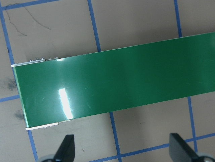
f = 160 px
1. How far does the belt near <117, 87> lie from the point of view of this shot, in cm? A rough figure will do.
38
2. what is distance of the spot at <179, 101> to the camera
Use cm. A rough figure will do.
47
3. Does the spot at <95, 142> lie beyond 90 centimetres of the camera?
no
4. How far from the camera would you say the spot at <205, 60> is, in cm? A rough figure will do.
40
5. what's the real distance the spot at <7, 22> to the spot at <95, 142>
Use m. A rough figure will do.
0.42
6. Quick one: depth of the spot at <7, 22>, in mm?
422
